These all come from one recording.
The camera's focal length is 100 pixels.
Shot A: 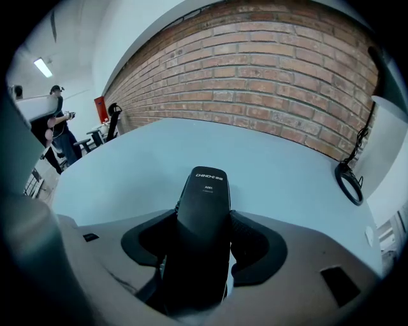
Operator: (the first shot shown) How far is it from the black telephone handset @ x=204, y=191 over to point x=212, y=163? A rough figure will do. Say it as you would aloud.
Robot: one hundred fifty millimetres
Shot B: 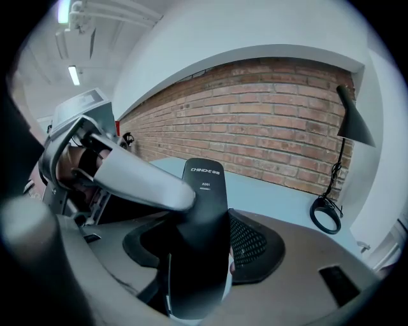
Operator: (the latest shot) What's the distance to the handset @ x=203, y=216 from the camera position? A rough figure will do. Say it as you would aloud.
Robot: seventy-eight millimetres
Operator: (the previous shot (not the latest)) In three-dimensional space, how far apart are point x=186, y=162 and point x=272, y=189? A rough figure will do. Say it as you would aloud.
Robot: two hundred seventeen millimetres
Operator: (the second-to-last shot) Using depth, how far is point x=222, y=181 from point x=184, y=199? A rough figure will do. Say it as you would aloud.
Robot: forty-nine millimetres
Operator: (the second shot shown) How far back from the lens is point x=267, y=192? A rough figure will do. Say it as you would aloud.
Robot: three hundred eighty-three millimetres
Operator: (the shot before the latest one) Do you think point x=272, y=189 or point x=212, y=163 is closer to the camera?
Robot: point x=272, y=189
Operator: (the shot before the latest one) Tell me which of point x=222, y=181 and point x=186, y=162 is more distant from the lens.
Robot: point x=186, y=162
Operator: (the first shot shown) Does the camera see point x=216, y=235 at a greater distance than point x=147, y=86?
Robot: nope
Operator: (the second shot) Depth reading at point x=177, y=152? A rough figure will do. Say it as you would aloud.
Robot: eight hundred sixty-seven millimetres
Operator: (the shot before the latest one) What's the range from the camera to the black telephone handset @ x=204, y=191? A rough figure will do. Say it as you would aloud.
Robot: one hundred four millimetres
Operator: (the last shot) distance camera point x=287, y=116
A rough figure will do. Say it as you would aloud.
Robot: three hundred fifty-two millimetres
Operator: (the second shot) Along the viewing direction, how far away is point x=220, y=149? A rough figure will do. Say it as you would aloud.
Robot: six hundred eight millimetres
